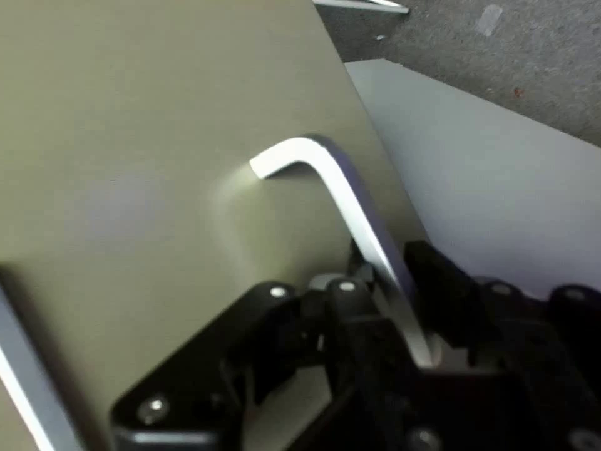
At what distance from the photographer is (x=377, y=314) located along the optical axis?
4.26 inches

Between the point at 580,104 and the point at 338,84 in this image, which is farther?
the point at 580,104

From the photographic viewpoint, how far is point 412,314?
142 mm

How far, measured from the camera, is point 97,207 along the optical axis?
13.8 centimetres

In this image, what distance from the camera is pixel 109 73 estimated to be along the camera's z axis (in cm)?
15.5

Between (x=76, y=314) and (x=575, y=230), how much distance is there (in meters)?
0.61

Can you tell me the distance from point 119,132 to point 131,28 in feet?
0.15

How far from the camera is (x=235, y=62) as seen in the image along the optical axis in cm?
19.1

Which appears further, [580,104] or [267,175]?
[580,104]

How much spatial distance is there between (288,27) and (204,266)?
0.13 metres

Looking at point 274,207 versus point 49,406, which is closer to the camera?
point 49,406

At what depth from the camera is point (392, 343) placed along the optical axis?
96 millimetres

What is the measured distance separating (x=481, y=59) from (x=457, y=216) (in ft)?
2.98

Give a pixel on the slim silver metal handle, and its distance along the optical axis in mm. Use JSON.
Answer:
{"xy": [354, 213], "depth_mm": 147}

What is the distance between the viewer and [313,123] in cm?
20.4

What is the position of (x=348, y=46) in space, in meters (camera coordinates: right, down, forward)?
(0.149, -0.561, 1.437)

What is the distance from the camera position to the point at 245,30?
20.2 centimetres

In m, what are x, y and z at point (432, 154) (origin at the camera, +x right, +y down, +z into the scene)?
(0.192, -0.104, 0.671)
